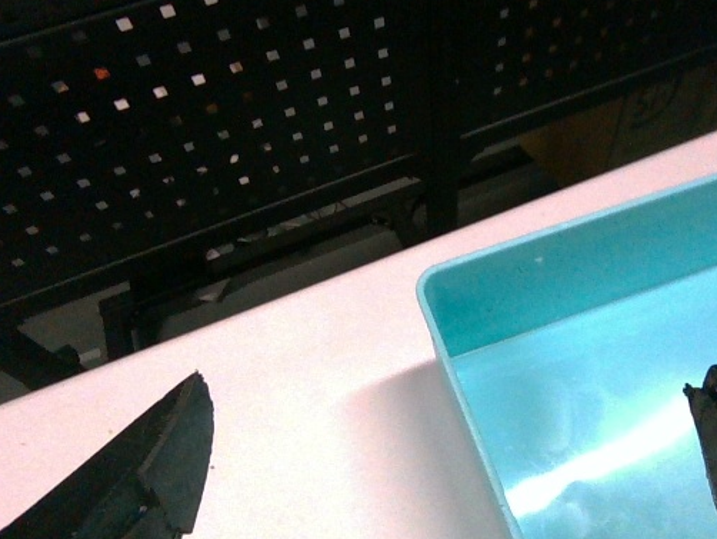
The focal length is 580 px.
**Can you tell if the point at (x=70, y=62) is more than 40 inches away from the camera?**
No.

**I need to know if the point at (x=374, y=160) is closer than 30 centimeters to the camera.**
No.

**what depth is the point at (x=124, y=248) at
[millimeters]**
671 millimeters.

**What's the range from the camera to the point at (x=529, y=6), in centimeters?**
60.5 centimeters.

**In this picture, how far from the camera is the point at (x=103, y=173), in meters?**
0.589 meters.

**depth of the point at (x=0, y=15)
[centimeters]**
45.3 centimeters.

